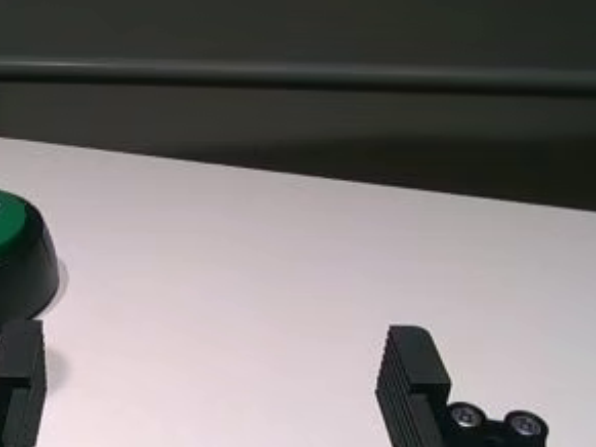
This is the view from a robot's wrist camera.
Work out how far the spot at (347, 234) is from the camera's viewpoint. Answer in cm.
42 cm

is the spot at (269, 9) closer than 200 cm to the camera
yes

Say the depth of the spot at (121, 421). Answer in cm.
29 cm

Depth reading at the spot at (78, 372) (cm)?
31 cm

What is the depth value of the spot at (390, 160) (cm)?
102 cm

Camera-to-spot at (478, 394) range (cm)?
32 cm

